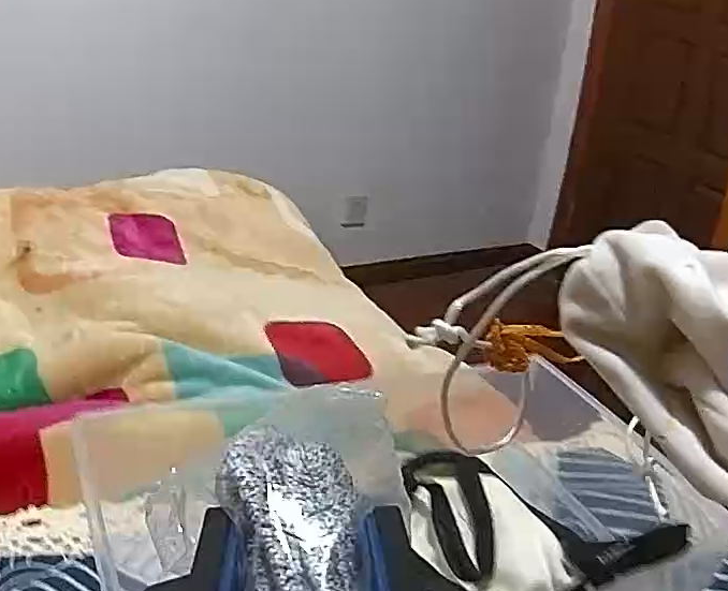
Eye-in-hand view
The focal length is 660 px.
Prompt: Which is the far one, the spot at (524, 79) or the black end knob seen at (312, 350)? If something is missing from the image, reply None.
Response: None

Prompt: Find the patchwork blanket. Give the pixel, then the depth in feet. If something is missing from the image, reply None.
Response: (49, 336), 2 feet

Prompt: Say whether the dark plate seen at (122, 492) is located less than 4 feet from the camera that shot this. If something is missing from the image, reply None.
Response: None

